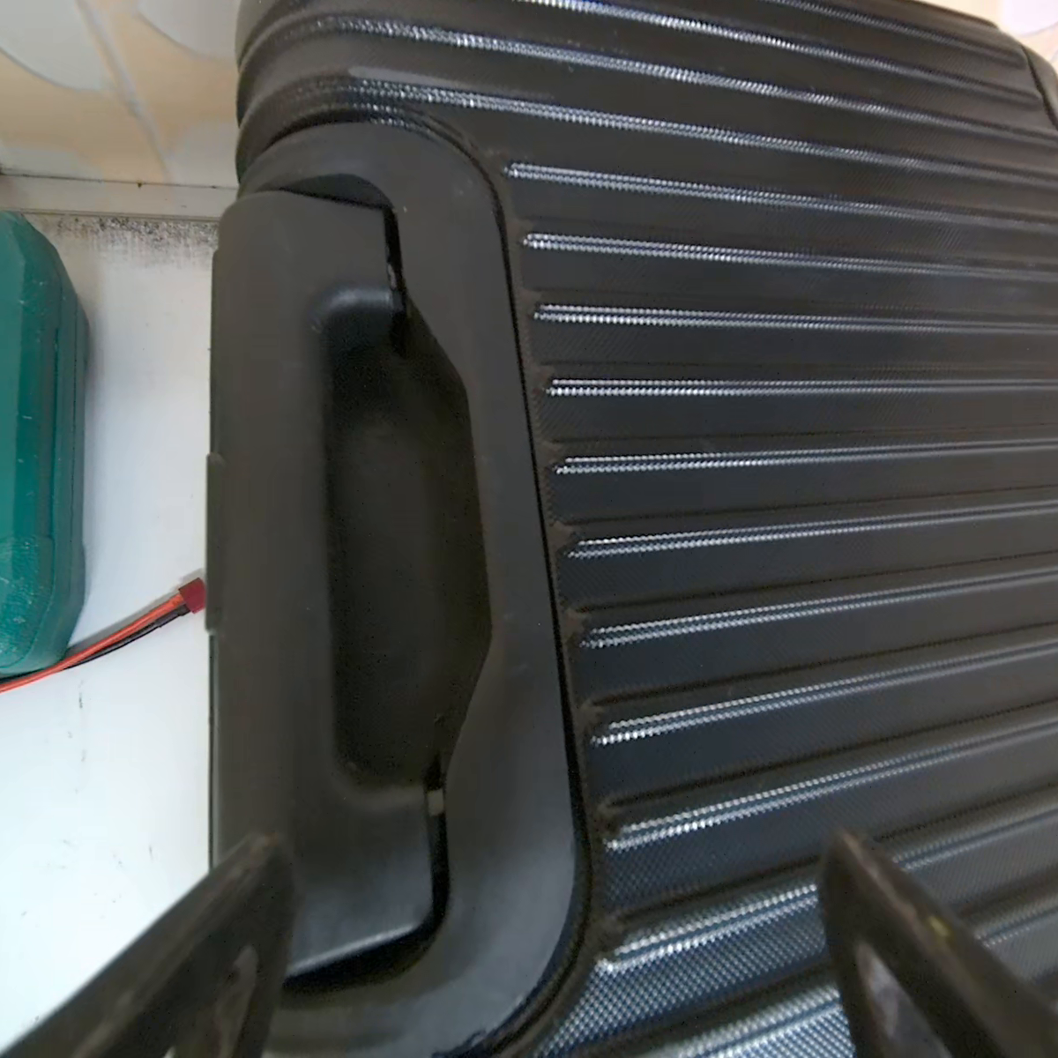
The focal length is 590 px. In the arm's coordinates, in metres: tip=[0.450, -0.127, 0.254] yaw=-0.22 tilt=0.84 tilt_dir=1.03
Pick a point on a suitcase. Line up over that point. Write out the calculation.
Suitcase: at (858, 460)
Going straight down, the gripper lands at: (504, 828)
Gap right in the image ≈ 0.103 m
Gap up in the image ≈ 0.090 m
Image right, in the arm's axes = (cos(yaw), sin(yaw)) = (cos(-0.22), sin(-0.22)) = (0.976, -0.218)
Image up, in the arm's axes = (-sin(yaw), cos(yaw)) = (0.218, 0.976)
Move = gap right * image right + gap up * image up = 0.103 * (0.976, -0.218) + 0.090 * (0.218, 0.976) = (0.120, 0.065) m
Goal = tip + move = (0.450, -0.127) + (0.120, 0.065) = (0.570, -0.062) m
Distance to move = sqrt(0.120^2 + 0.065^2) = 0.136 m
Lined up before moving (within 0.02 m)? 0.136 >= 0.02, so no
